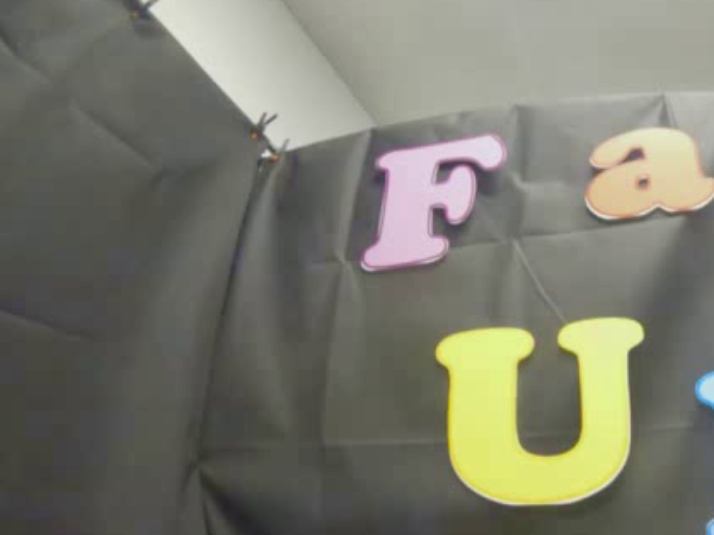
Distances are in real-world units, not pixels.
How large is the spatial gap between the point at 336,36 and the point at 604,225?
2.272m

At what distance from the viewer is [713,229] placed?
2.832ft

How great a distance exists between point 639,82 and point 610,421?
2.331m

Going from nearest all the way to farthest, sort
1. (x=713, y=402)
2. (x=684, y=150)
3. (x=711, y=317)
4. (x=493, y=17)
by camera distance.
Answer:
(x=713, y=402) < (x=711, y=317) < (x=684, y=150) < (x=493, y=17)

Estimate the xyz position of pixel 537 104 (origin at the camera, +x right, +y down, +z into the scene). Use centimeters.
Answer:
(39.6, -47.2, 126.2)

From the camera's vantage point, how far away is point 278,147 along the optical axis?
163.3cm

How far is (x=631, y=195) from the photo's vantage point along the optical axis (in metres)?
0.987

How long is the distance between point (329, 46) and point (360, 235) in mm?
2025

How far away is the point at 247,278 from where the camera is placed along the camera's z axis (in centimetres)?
126.5

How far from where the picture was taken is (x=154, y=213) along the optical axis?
114.4 centimetres

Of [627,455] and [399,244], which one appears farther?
[399,244]

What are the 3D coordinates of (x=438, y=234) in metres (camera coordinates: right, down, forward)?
(0.168, -0.078, 1.146)

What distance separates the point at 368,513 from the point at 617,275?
2.181 feet

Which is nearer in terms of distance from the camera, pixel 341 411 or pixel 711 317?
pixel 711 317

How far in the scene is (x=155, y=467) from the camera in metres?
0.925

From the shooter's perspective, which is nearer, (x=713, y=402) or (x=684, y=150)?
(x=713, y=402)

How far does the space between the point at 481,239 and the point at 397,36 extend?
2036 mm

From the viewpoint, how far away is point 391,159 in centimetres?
133.1

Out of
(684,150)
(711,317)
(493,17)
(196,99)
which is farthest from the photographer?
(493,17)

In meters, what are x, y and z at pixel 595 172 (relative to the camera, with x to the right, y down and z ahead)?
(0.472, -0.242, 1.058)

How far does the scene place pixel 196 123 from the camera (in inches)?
52.12

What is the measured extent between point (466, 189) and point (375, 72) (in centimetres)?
200.8

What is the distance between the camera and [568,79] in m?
2.548
